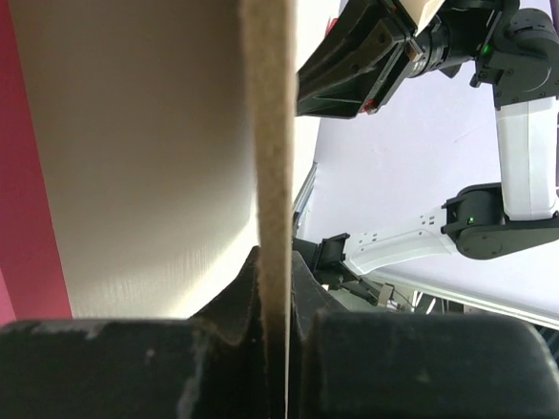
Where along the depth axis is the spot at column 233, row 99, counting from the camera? The spot at column 233, row 99 sits about 303mm away.
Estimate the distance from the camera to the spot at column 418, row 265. I'd say 1040mm.
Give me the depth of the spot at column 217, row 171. It's roughly 311mm from the lens.
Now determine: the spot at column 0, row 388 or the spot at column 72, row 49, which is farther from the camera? It's the spot at column 72, row 49.
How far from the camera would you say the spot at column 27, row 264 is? Depth: 119mm.
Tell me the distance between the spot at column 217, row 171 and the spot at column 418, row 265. ~873mm
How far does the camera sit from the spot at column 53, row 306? About 135mm.
